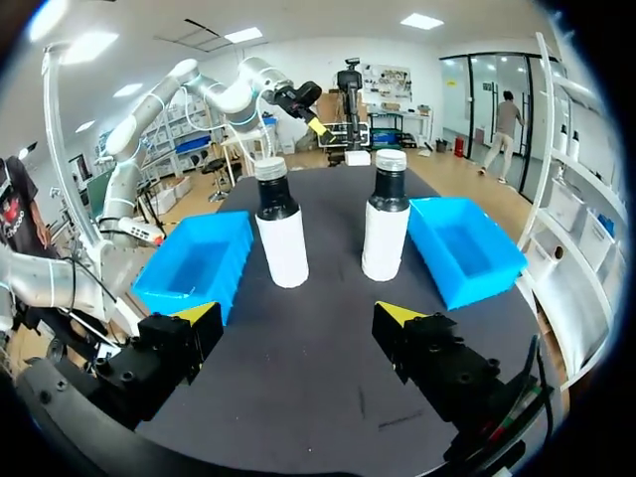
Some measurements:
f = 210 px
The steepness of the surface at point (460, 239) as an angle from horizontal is 2 deg.
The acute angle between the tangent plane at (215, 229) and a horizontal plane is 85 deg.
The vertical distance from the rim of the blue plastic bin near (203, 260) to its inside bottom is 7.0 cm.
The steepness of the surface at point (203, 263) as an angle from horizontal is 1 deg.
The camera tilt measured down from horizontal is 37 deg.
